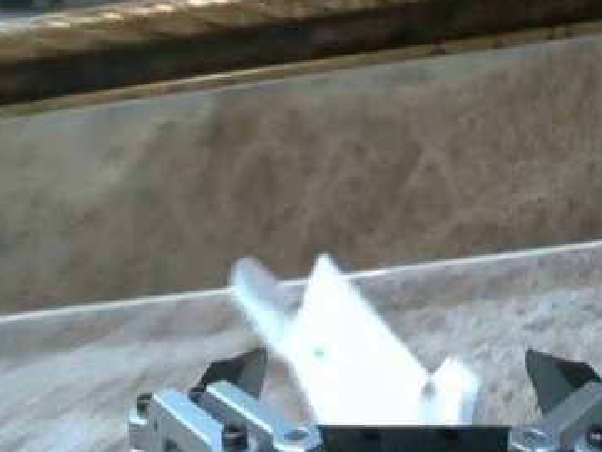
<question>As seen in the photo, which lies farther from the camera: the packet near (348, 344) or the spot at (186, 57)?</question>
<answer>The spot at (186, 57)</answer>
<question>Estimate the distance from the camera to the spot at (333, 168).</question>
<answer>Roughly 0.412 meters</answer>
<question>For the spot at (188, 12) and the spot at (29, 179), which is farther from the camera?</question>
<answer>The spot at (29, 179)</answer>
<question>Camera-to-spot at (107, 236) range?</question>
<answer>Roughly 0.450 meters</answer>
<question>Please estimate how far the packet near (348, 344) lies from the spot at (333, 168).</question>
<answer>Roughly 0.123 meters</answer>
<question>Would you say the spot at (231, 64) sits under 0.6 meters away from the camera?</question>
<answer>Yes</answer>
<question>Based on this photo, what's the distance between the spot at (29, 179) and the spot at (107, 236)?</question>
<answer>Roughly 0.066 meters</answer>
<question>I'm wondering how far the spot at (186, 57) is from the spot at (213, 30).</question>
<answer>Roughly 0.026 meters</answer>
